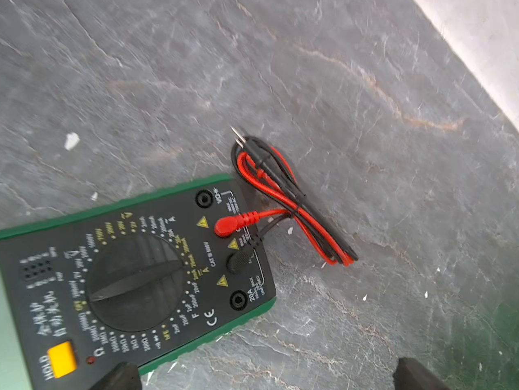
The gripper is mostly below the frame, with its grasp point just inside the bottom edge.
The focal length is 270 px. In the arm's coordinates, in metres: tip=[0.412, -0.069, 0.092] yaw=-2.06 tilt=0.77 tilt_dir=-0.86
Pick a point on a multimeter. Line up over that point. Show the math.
Multimeter: at (11, 313)
Going straight down, the gripper lands at: (225, 343)
Gap right in the picture ~ -0.099 m
Gap up in the picture ~ 0.020 m
Picture right, in the arm's axes = (cos(yaw), sin(yaw)) = (cos(-2.06), sin(-2.06)) = (-0.470, -0.883)
Picture up, in the arm's axes = (-sin(yaw), cos(yaw)) = (0.883, -0.470)
Move = gap right * picture right + gap up * picture up = -0.099 * (-0.470, -0.883) + 0.020 * (0.883, -0.470) = (0.064, 0.078) m
New position = tip + move = (0.412, -0.069) + (0.064, 0.078) = (0.476, 0.009) m
Length of the move = sqrt(0.064**2 + 0.078**2) = 0.101 m
Lined up already (within 0.02 m)? 0.101 >= 0.02, so no
